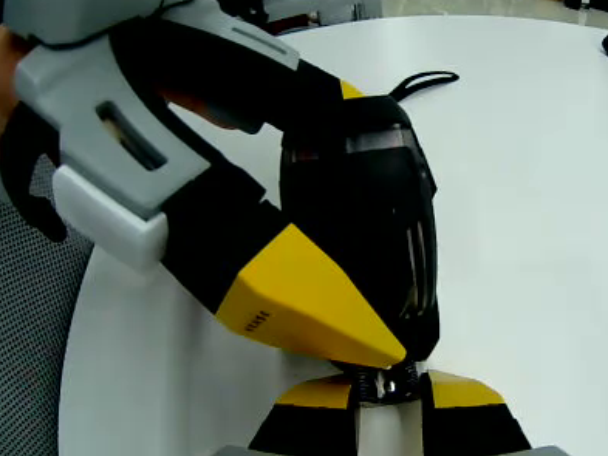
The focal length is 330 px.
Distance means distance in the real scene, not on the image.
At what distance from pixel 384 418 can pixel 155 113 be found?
13.0 cm

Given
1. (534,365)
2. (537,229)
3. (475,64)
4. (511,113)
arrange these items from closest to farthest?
(534,365), (537,229), (511,113), (475,64)

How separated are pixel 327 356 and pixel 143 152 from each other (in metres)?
0.070

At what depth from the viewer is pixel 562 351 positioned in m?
0.103

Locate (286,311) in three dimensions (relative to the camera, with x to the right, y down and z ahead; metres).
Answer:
(-0.004, 0.018, 0.071)

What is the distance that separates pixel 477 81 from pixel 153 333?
0.312 m

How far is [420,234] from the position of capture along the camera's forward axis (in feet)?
0.273

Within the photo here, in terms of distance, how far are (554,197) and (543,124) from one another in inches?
3.15

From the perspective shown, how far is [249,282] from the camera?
0.222ft

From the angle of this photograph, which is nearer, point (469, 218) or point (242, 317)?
point (242, 317)

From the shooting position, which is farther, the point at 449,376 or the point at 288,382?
the point at 288,382

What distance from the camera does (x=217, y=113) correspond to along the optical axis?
0.136m

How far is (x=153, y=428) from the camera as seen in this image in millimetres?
132

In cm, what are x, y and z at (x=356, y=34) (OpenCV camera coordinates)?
(5.5, -24.4, 36.1)

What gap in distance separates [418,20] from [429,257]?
41.8 centimetres

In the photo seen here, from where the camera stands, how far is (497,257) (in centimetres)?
14.0

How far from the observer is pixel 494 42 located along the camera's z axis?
29.0 centimetres

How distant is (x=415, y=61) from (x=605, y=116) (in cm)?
19.3

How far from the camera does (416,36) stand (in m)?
0.328

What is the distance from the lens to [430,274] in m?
0.089

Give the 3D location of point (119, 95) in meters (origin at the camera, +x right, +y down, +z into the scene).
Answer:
(-0.052, -0.034, 0.074)

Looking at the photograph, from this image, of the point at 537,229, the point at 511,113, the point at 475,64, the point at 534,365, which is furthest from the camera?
the point at 475,64

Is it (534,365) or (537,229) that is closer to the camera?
(534,365)
